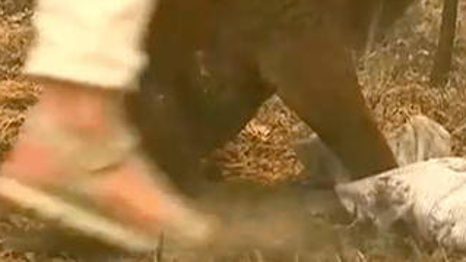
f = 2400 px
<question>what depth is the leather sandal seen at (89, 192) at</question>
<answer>253 cm.</answer>
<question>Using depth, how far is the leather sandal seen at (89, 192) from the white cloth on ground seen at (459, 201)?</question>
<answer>46 cm.</answer>
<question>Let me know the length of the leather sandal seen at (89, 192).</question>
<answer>23 cm.</answer>
